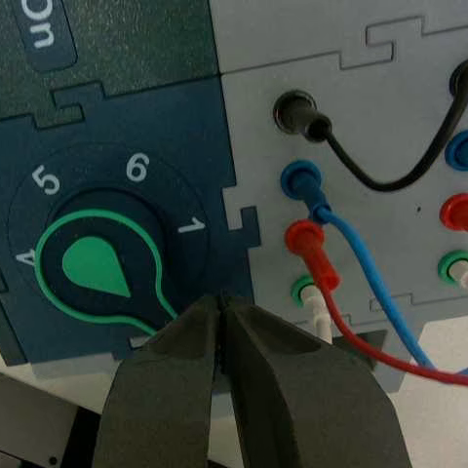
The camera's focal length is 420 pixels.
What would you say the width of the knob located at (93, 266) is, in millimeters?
It's about 41 mm across.

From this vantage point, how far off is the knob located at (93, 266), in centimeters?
About 13.2 cm from the camera.

